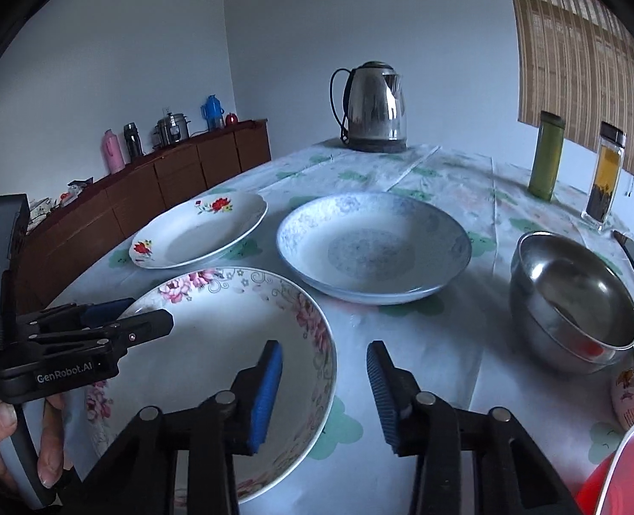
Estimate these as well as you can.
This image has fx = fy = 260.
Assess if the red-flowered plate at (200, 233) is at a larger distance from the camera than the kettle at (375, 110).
No.

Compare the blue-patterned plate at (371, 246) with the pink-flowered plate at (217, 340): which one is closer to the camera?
pink-flowered plate

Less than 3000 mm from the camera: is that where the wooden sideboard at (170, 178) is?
Yes.

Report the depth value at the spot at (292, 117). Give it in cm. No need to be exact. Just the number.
215

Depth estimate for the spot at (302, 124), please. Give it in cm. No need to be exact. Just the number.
214

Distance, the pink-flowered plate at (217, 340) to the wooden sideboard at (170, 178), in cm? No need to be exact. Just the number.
196

